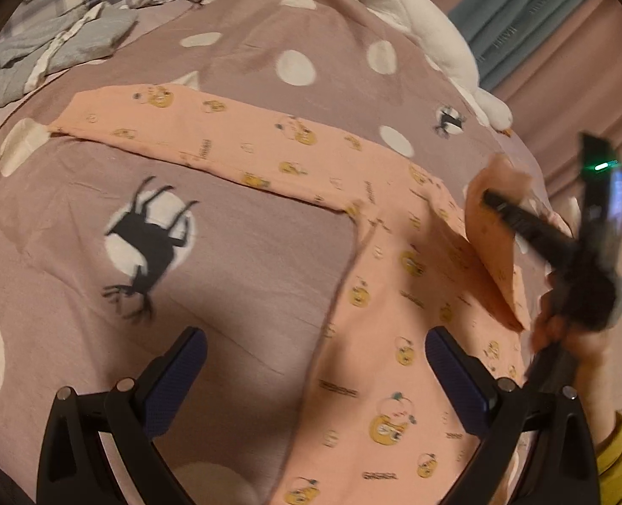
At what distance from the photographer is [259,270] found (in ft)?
0.64

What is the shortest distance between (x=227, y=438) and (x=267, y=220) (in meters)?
0.17

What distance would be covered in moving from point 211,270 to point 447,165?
1.445 feet

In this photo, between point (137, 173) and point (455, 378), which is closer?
point (455, 378)

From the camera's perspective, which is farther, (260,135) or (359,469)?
(260,135)

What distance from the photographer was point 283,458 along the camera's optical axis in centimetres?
13.7

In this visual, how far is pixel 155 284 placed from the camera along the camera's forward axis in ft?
0.51

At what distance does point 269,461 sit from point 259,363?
0.07 m

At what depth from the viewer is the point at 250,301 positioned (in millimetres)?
182

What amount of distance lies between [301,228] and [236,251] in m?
0.06

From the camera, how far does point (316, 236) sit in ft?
0.77

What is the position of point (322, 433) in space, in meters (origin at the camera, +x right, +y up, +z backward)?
(0.007, -0.130, -0.155)

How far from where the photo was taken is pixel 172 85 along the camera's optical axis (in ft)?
0.75

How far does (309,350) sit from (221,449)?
3.86 inches

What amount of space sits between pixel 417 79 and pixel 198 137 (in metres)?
0.43

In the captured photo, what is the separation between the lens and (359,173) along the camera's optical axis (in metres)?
0.30

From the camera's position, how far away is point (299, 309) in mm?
195

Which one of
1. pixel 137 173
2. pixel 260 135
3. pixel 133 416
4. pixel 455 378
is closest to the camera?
pixel 133 416

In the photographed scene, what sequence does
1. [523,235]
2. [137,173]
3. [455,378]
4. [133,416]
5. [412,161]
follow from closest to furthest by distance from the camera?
[133,416], [455,378], [523,235], [137,173], [412,161]

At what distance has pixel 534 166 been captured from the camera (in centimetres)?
76.4

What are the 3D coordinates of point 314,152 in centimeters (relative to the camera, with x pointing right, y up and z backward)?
(0.3, 11.4, -28.2)

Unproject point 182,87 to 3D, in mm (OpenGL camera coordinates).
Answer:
(-151, 191, -231)
